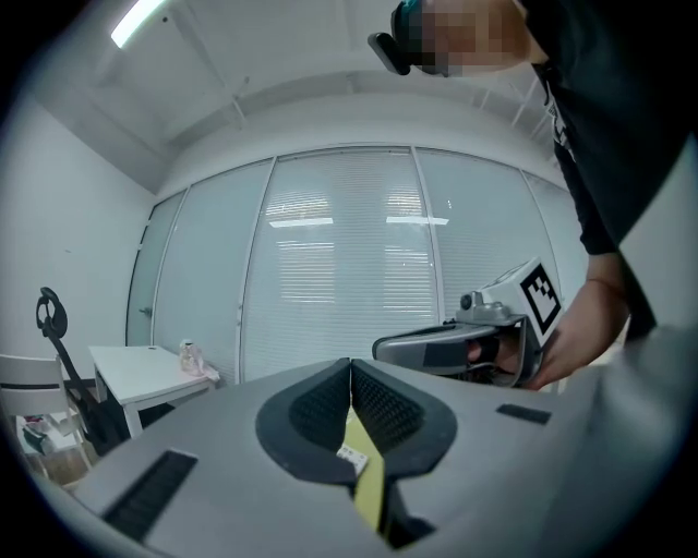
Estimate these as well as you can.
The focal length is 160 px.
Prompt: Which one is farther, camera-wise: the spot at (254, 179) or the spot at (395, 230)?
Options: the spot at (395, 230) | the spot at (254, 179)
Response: the spot at (254, 179)

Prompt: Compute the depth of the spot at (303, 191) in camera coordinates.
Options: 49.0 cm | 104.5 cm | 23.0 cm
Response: 104.5 cm

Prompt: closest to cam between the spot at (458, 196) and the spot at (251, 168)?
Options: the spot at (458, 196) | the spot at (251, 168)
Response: the spot at (458, 196)

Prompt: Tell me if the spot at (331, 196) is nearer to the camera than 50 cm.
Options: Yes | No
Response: No

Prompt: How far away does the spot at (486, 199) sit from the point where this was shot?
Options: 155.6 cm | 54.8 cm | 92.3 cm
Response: 92.3 cm

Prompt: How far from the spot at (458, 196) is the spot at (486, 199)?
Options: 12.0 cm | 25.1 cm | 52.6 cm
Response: 25.1 cm

